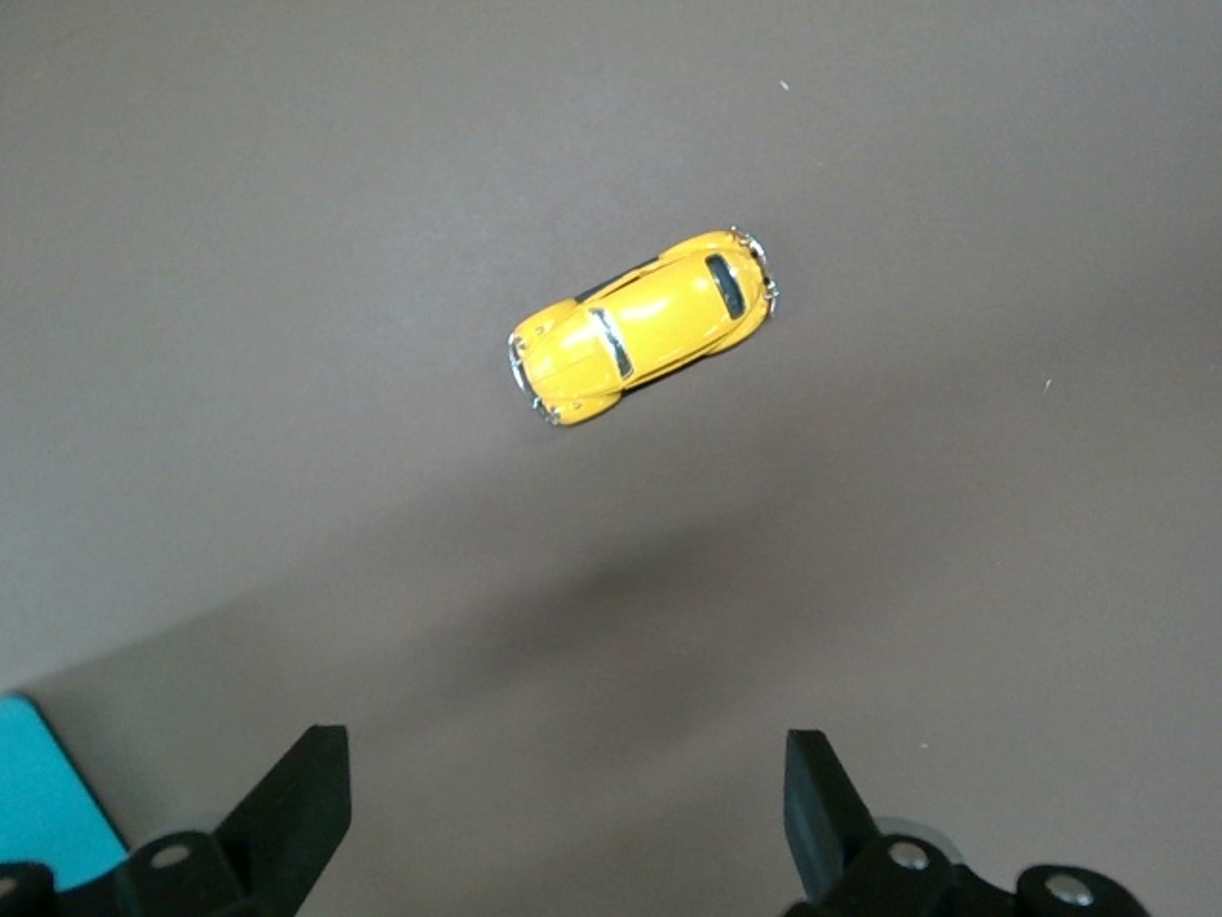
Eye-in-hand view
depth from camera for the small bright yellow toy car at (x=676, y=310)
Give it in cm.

29

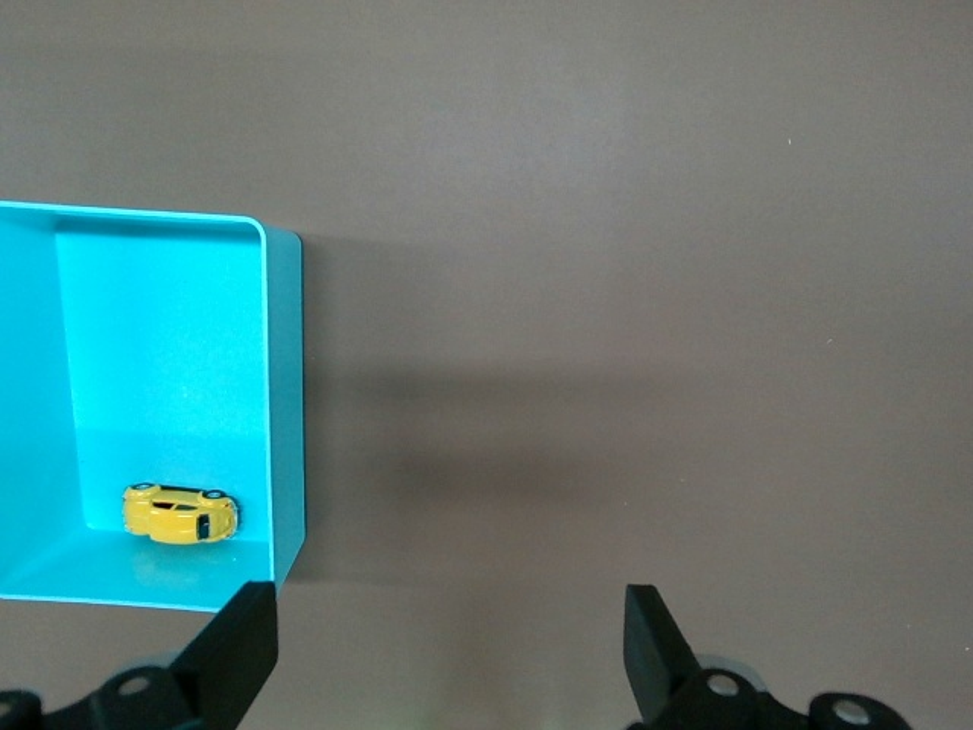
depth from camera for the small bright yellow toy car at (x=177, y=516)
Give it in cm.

53

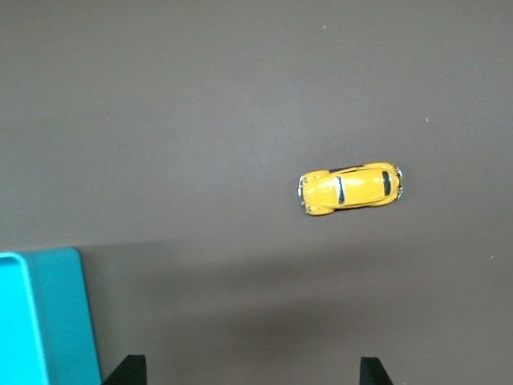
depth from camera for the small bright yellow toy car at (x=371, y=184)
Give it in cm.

38

